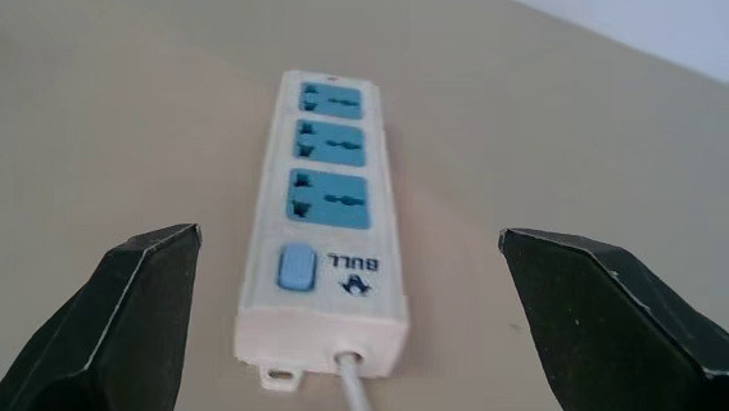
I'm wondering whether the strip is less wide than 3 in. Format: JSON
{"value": true}
